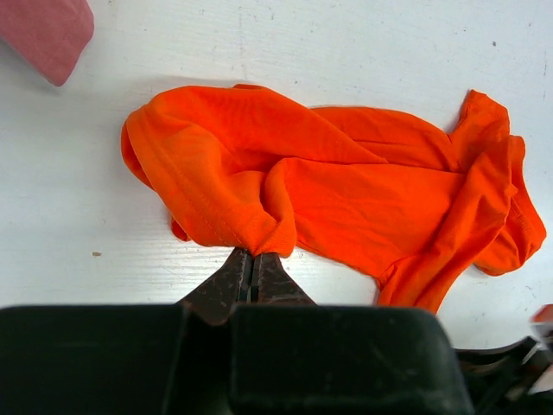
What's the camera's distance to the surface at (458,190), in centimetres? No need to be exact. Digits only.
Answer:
41
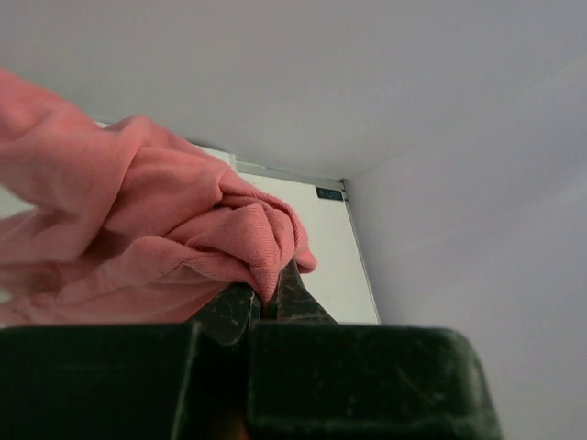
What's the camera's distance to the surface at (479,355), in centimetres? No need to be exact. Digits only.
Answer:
80
